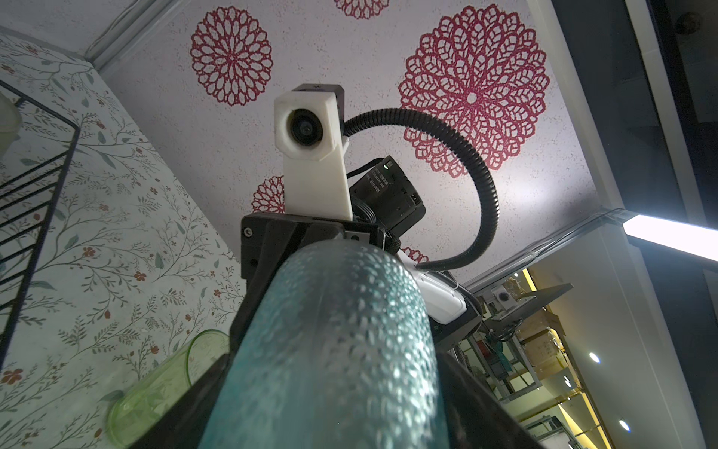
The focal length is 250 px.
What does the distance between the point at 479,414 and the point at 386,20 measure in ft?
2.416

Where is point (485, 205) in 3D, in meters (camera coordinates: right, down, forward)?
(0.093, -0.010, 0.158)

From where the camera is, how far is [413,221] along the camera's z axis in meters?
0.266

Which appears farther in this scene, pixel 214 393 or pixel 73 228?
pixel 73 228

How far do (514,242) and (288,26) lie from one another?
0.816 meters

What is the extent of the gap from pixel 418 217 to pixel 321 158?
151 mm

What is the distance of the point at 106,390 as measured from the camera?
307 millimetres

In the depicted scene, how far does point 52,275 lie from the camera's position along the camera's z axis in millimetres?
319

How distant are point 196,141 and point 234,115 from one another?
0.422 ft

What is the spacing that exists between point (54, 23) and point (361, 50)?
0.647 metres

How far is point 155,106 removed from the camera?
66.7cm

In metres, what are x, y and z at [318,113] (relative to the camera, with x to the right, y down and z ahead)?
(-0.011, -0.057, 0.139)

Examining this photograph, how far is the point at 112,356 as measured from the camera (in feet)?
1.085

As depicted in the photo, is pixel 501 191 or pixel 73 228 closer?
pixel 73 228

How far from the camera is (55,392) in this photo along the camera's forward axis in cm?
26.9

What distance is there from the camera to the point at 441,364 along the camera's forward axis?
80 mm

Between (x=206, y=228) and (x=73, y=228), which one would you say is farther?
(x=206, y=228)

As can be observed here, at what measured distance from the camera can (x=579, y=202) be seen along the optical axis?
2.276ft

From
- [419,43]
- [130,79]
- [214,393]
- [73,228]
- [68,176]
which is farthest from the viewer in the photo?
[130,79]

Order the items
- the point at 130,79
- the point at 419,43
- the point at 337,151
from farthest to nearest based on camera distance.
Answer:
the point at 130,79 → the point at 419,43 → the point at 337,151

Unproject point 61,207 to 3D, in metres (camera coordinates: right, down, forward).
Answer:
(-0.408, -0.021, 0.370)

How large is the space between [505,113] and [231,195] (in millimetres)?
760

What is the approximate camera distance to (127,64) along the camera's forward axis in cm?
64.4
